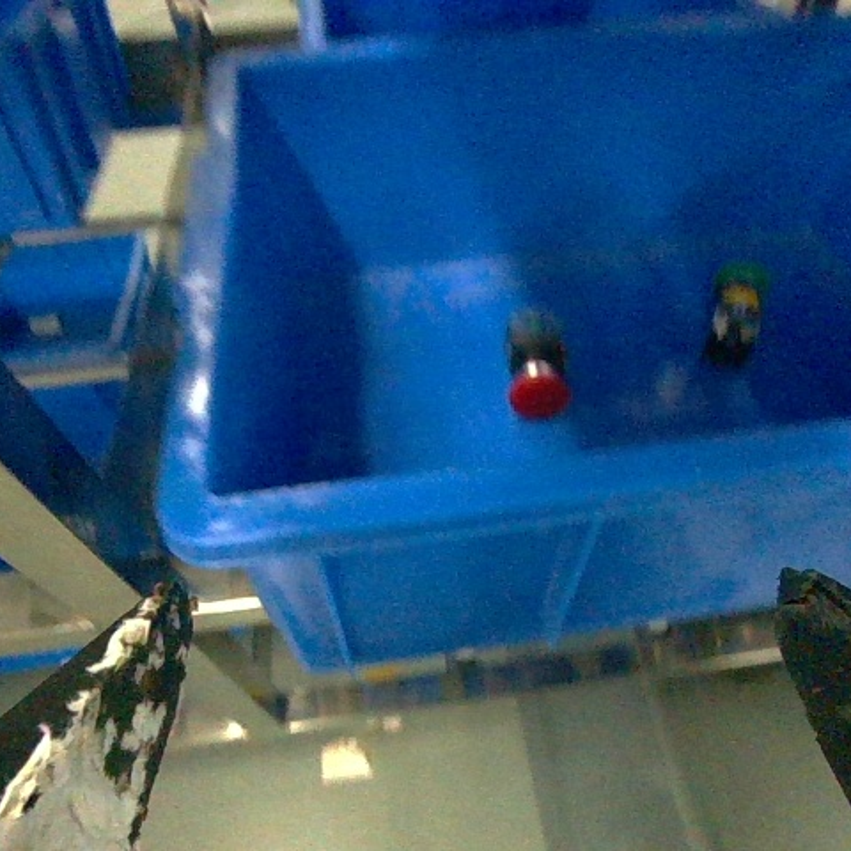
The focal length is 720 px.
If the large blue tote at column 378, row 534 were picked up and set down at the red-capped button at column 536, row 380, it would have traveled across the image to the right.
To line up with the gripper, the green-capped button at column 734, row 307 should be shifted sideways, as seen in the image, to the left.
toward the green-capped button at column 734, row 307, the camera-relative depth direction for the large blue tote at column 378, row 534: farther
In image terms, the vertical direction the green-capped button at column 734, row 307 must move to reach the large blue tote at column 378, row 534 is down.
